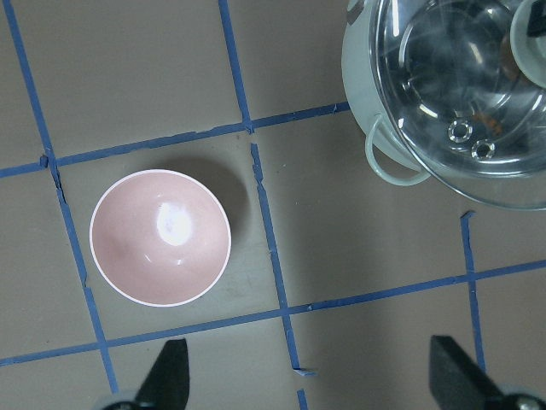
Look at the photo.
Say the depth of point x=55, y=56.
Roughly 0.447 m.
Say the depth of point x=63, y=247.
Roughly 0.485 m.
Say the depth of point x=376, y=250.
Roughly 0.489 m.
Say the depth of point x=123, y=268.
Roughly 0.446 m.
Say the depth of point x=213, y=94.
Roughly 0.457 m.
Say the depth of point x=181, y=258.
Roughly 0.478 m.
